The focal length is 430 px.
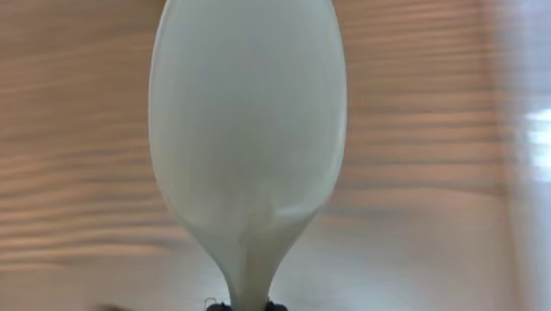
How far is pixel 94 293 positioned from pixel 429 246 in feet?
0.760

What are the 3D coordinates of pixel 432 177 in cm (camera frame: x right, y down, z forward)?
(10.2, 1.5, 29.2)

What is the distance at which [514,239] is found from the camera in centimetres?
29.7

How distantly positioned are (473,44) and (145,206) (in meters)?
0.237

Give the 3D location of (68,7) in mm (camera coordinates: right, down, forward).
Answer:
(-135, -96, 273)

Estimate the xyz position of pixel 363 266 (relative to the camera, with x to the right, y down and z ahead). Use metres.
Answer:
(0.058, 0.075, 0.294)

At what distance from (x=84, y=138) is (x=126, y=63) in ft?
0.190

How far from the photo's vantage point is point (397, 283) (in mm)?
296

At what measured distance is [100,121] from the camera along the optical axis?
279mm

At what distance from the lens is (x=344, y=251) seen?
0.293 metres

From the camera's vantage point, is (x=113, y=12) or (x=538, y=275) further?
(x=538, y=275)

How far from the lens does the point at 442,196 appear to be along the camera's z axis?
29.3cm

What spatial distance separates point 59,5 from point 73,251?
0.164 metres

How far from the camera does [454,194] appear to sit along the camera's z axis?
29.4cm

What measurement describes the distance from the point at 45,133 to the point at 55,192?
0.040m

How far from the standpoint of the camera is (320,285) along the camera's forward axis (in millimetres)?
294

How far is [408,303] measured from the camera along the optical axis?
0.298m

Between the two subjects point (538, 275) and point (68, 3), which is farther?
point (538, 275)

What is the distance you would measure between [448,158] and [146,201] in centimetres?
20.1

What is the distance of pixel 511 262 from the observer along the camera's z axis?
0.980ft
